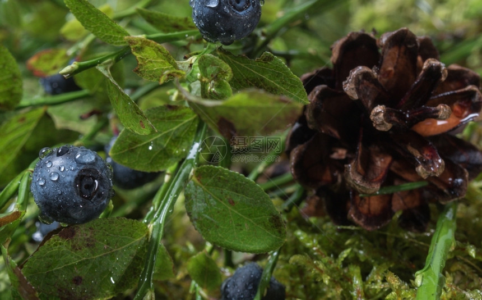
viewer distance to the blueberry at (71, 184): 7.2 cm
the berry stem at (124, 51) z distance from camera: 8.1 cm
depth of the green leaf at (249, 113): 6.2 cm
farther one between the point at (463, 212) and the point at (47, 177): the point at (463, 212)
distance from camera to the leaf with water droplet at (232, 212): 7.8 cm
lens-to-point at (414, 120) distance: 8.4 cm
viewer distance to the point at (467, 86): 8.9 cm
